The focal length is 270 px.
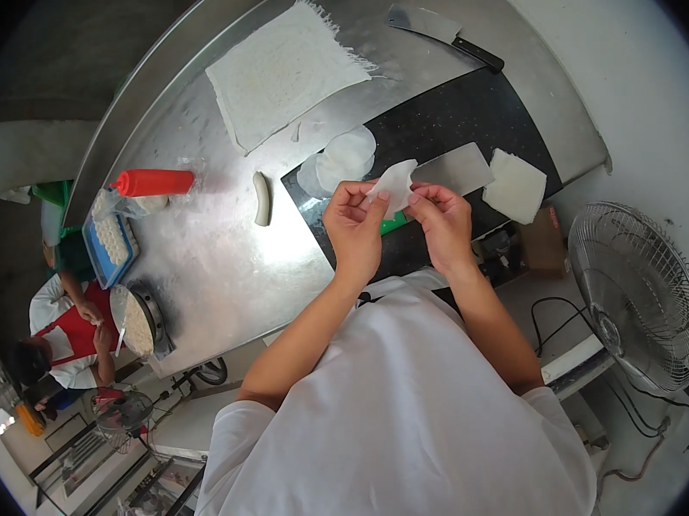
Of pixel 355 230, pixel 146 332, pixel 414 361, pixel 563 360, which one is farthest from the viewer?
pixel 146 332

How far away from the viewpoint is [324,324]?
1.098 feet

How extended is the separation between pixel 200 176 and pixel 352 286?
1.751 feet

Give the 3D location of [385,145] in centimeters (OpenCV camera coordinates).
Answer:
(7.9, -22.2, 48.3)

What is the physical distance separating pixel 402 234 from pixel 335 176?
17.8cm

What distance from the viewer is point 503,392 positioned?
0.648 ft

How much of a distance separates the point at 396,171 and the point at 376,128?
0.746 ft

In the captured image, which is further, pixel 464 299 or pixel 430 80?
pixel 430 80

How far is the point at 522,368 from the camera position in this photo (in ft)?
0.934

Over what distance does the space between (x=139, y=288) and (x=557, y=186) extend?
127.8 centimetres

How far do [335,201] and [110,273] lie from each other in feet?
3.011

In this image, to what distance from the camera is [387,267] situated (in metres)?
0.529

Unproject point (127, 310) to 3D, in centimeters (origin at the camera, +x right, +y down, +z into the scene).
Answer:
(-79.1, 18.4, 70.5)

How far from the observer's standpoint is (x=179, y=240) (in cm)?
66.4

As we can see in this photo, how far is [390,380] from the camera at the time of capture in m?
0.239

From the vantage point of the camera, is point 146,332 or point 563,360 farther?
point 146,332

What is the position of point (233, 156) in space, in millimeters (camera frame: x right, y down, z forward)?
(-270, -248, 572)

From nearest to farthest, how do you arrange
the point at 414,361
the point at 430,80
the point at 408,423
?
the point at 408,423, the point at 414,361, the point at 430,80

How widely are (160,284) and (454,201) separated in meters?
0.862

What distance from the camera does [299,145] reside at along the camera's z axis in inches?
21.14

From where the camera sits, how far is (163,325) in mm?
762

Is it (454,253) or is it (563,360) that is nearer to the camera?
(454,253)

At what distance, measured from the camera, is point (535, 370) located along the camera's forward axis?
11.27 inches
